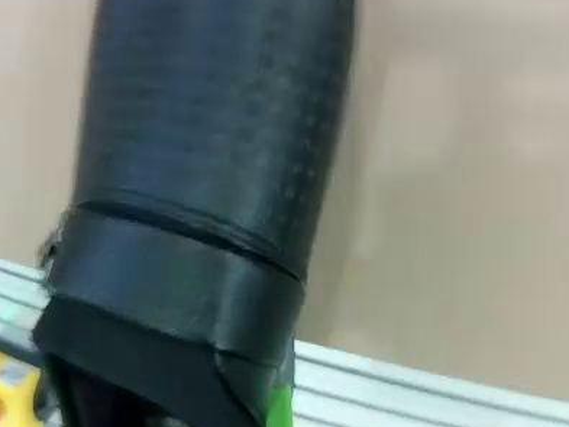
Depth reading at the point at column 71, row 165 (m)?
~0.25 metres.
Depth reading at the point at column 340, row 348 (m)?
~0.25 metres.
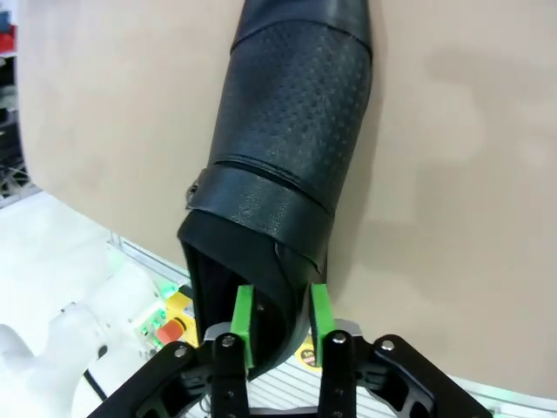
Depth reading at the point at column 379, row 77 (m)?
~0.16 metres.
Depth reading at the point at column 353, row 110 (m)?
~0.14 metres.
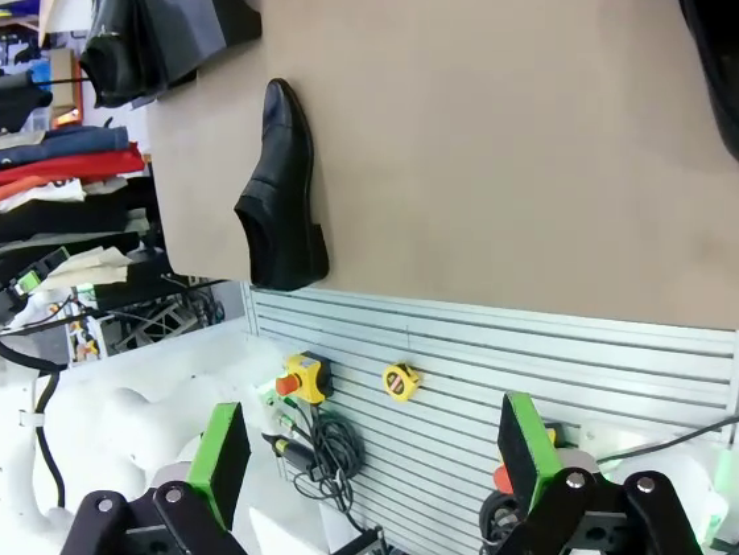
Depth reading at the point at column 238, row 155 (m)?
~0.73 metres.
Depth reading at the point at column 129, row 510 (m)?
~0.09 metres.
